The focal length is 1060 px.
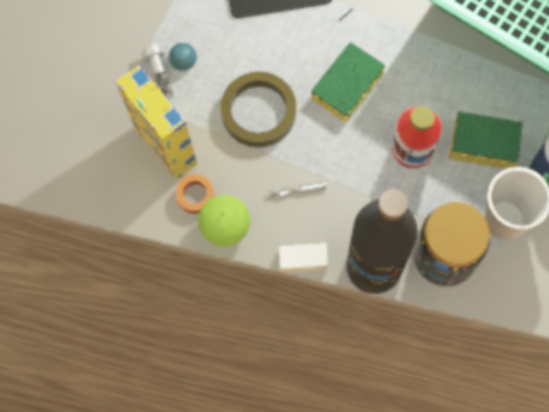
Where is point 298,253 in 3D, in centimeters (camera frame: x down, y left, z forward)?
(6.2, -3.2, 139.8)

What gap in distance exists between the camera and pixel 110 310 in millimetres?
2279

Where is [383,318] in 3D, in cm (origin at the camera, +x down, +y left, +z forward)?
(23.8, -23.3, 226.0)

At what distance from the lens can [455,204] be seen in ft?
4.300

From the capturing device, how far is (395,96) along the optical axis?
1.479 meters

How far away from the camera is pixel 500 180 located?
1348 mm

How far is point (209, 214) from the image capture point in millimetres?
1376

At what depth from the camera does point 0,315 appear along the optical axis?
2282 millimetres

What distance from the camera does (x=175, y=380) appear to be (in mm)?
2236

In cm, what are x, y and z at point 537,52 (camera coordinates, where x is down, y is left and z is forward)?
(-21.9, -37.6, 148.1)

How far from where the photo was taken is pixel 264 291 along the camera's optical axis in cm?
228.2

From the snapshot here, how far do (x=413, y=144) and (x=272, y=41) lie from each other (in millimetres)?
278

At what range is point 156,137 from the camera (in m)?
1.331
